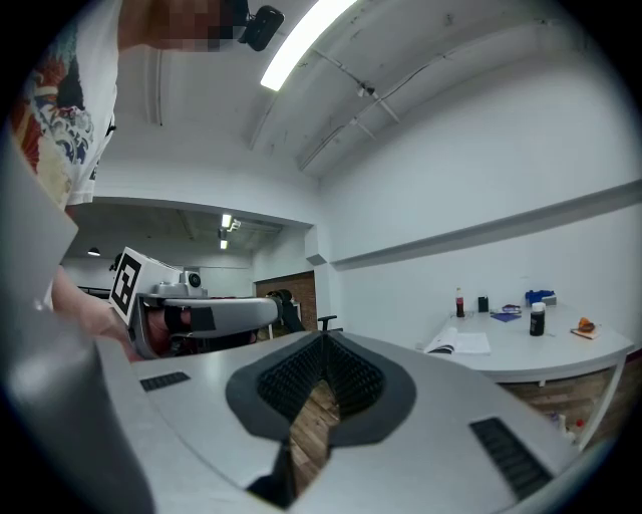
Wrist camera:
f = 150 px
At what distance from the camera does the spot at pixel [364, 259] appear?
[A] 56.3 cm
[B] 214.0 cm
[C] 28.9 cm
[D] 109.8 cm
B
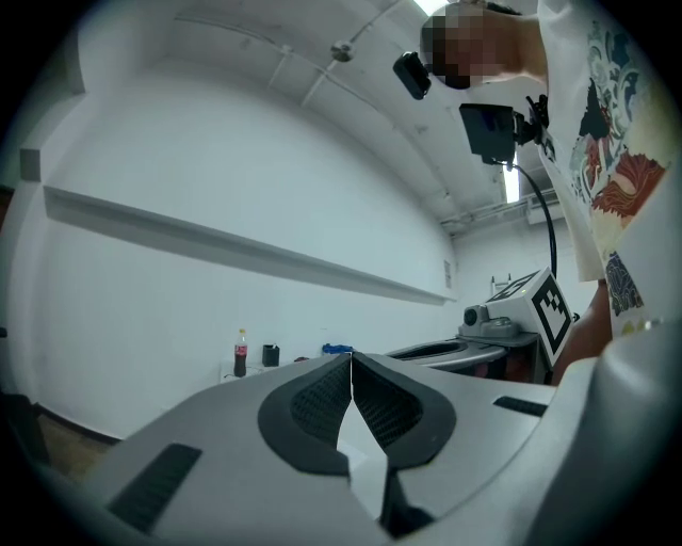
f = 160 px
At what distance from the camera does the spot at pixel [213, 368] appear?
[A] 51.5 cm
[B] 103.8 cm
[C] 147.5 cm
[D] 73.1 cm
D
